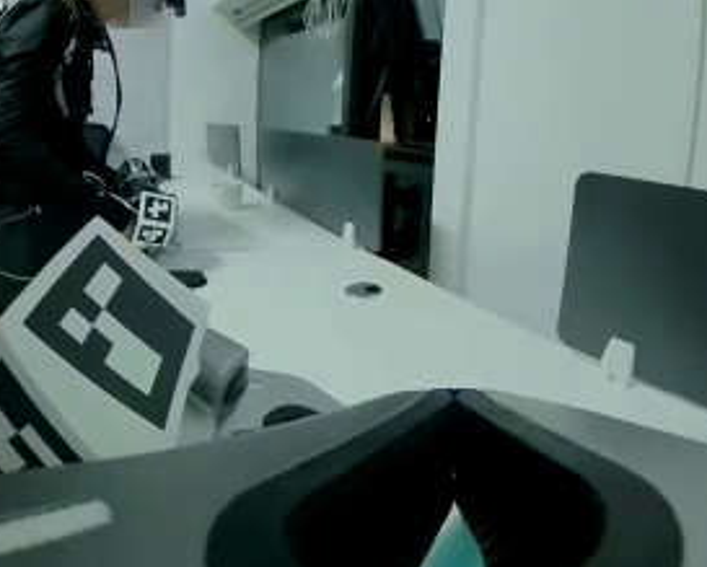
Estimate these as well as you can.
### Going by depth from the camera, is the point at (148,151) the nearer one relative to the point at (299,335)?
No.

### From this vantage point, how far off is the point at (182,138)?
239.6 cm.

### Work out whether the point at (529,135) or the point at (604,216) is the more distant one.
The point at (529,135).

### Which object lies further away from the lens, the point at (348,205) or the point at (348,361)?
The point at (348,205).

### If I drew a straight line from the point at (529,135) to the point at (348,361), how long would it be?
53.3 cm.

